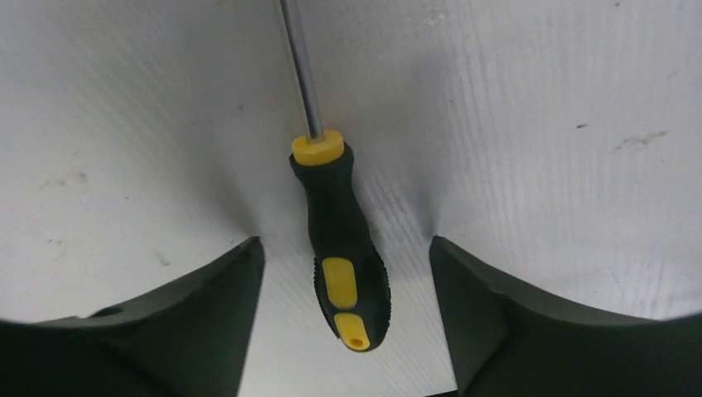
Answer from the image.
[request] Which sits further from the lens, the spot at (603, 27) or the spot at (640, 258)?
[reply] the spot at (640, 258)
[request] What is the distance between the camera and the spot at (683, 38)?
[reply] about 10.6cm
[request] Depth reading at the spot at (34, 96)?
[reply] about 11.5cm
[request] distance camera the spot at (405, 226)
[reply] about 14.9cm
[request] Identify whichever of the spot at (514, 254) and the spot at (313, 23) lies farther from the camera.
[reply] the spot at (514, 254)
